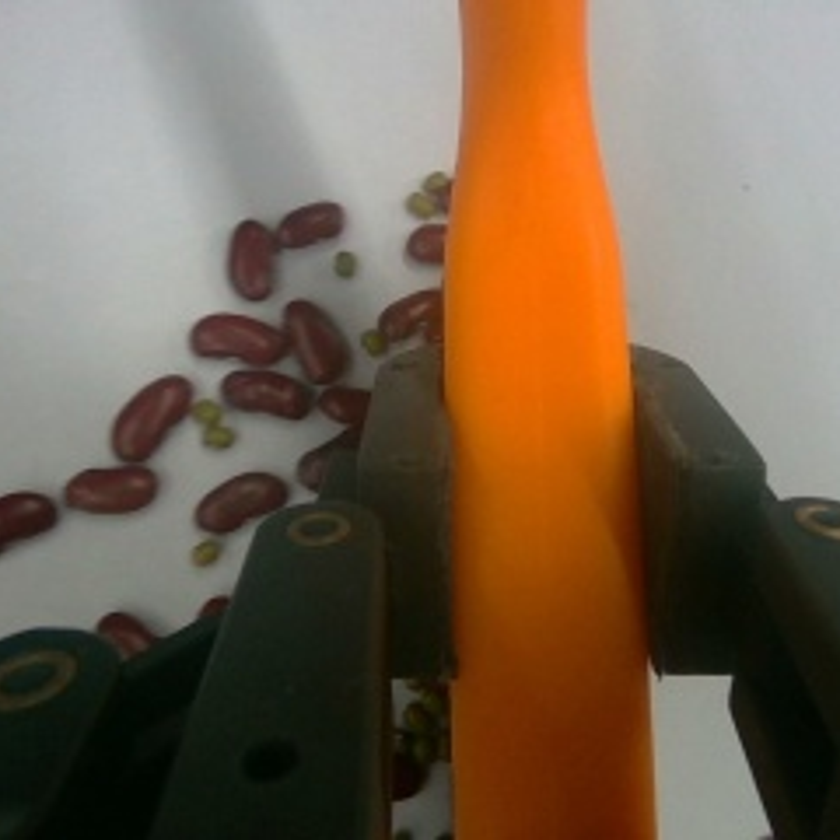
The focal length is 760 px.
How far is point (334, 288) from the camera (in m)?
0.148
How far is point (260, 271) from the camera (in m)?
0.142
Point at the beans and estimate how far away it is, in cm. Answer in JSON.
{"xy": [274, 393], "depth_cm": 13.9}
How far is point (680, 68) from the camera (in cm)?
18.2
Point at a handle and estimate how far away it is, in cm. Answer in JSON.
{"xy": [537, 211], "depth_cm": 7.6}
